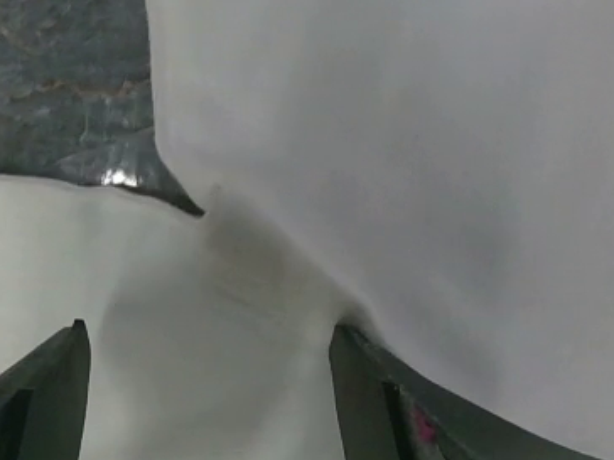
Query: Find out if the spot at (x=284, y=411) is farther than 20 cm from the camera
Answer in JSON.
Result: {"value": false}
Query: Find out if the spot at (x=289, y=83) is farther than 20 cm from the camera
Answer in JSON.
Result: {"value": false}
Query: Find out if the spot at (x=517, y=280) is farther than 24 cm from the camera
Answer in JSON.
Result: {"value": false}
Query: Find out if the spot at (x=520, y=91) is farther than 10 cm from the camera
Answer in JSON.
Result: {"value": true}
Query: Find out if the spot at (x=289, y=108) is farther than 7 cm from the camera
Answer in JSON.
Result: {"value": true}
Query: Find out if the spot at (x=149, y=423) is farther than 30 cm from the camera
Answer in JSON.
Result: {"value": false}
